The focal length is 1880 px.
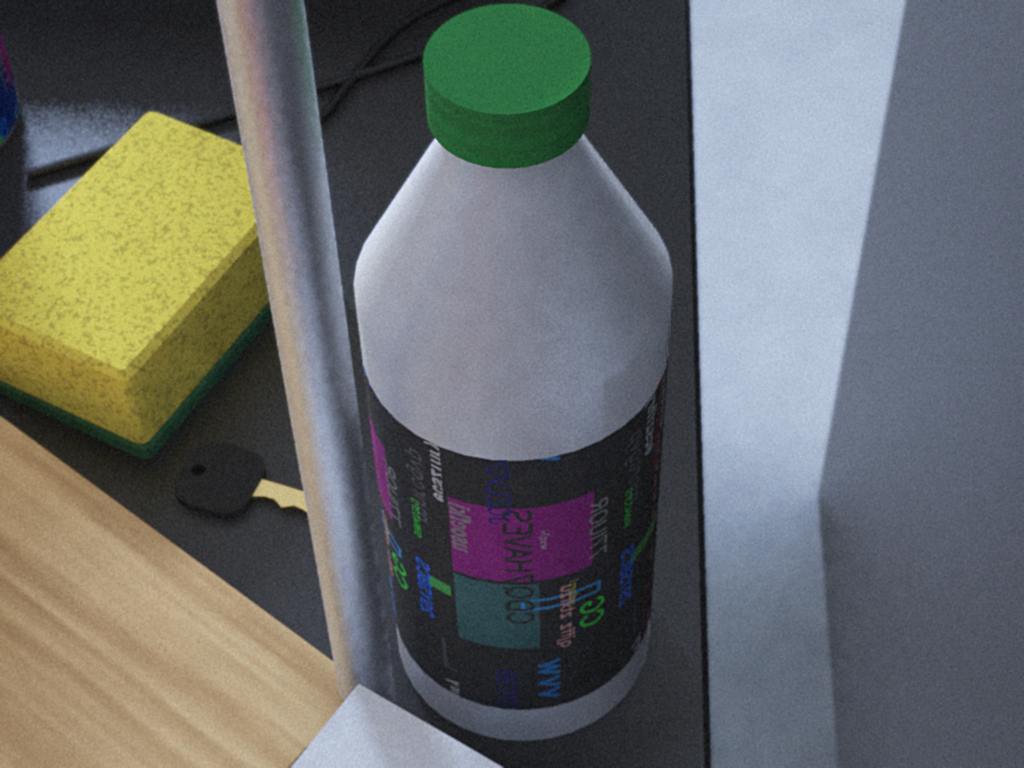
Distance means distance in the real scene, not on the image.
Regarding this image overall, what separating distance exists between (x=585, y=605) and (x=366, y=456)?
4.59 inches

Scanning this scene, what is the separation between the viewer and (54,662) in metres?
0.460

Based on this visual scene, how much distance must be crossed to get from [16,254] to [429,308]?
0.203m

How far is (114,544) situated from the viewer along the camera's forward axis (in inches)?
18.98

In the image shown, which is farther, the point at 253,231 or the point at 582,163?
the point at 253,231

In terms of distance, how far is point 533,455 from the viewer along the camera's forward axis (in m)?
0.373

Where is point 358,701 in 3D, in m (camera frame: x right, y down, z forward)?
(-0.033, 0.069, 0.408)

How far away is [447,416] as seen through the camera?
14.47 inches

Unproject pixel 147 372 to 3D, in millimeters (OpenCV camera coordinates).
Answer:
(-97, -3, 499)

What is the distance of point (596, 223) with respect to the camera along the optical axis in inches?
13.92

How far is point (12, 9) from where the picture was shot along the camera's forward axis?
2.116 ft

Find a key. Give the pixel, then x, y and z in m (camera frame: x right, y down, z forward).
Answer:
[230,483], at (-0.076, 0.027, 0.509)

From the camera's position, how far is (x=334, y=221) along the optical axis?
22.70 inches

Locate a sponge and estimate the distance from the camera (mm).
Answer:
(135, 288), 510 mm

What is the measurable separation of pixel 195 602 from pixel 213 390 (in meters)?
0.083

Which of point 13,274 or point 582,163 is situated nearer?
point 582,163

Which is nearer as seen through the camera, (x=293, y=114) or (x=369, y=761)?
(x=293, y=114)

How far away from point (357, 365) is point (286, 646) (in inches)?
4.14

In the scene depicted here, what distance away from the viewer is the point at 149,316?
0.503m
